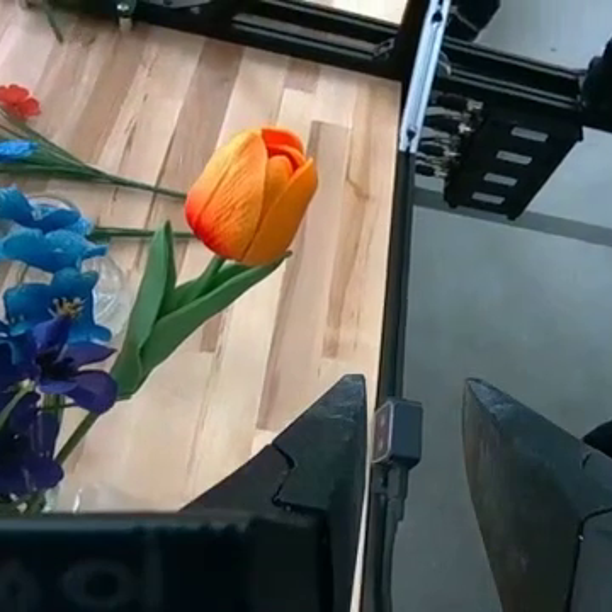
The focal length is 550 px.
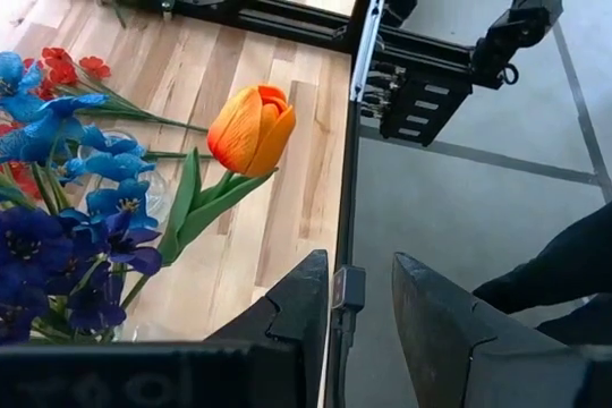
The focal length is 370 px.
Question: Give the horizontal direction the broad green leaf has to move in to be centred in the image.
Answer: Right

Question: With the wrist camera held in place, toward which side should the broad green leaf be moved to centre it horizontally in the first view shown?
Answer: Right

